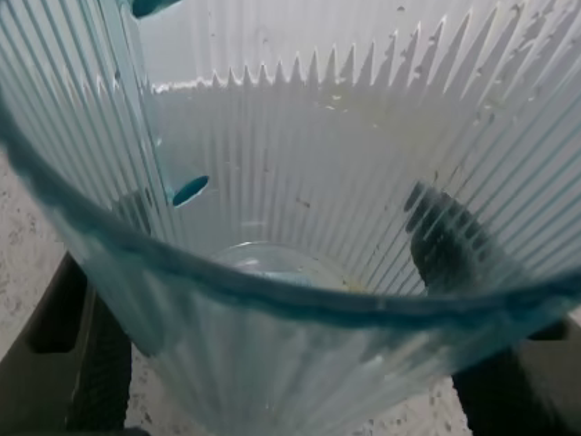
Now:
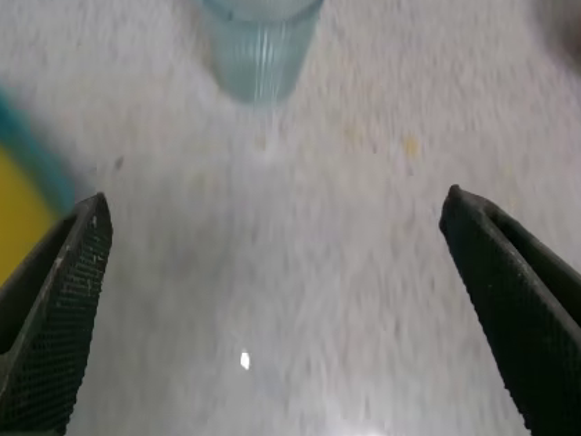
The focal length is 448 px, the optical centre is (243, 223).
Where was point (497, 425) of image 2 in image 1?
out of view
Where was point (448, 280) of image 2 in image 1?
out of view
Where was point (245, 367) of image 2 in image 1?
out of view
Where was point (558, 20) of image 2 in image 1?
out of view
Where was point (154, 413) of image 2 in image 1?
out of view
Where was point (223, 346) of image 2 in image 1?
out of view
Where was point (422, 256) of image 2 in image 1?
out of view
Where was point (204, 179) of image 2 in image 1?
out of view
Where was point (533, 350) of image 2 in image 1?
on the gripper
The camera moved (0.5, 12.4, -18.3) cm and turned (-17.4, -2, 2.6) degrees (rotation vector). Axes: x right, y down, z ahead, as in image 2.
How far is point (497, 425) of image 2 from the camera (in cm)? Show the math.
Match in image 1: out of view, so can't triangulate
Depth ≈ 30.9 cm
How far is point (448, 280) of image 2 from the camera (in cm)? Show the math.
Match in image 1: out of view, so can't triangulate
Depth ≈ 33.7 cm
